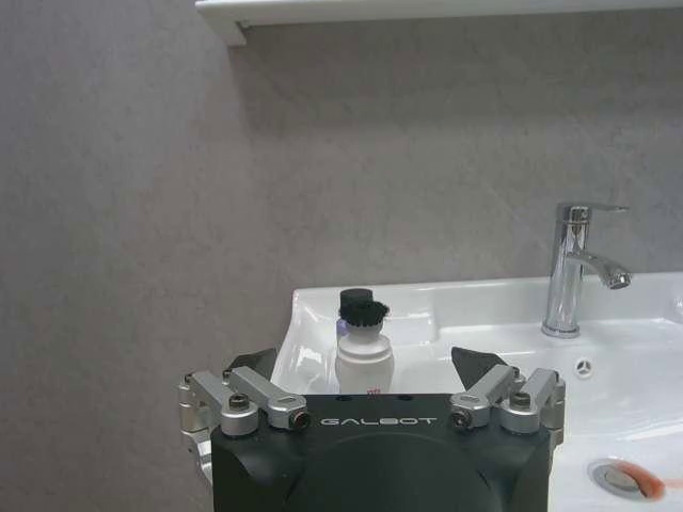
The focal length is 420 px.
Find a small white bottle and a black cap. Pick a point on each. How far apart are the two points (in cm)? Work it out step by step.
Small white bottle: pixel (364, 365), depth: about 28.5 cm
Black cap: pixel (361, 314), depth: about 28.6 cm
Gap in the image plane: about 3.5 cm
Depth gap = 28.6 - 28.5 = 0.1 cm
Total distance = sqrt(gap in the image plane^2 + depth gap^2) = sqrt(3.5^2 + 0.1^2) = 3.5 cm
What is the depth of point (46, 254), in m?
0.644
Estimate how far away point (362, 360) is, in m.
0.285
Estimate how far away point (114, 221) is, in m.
0.636
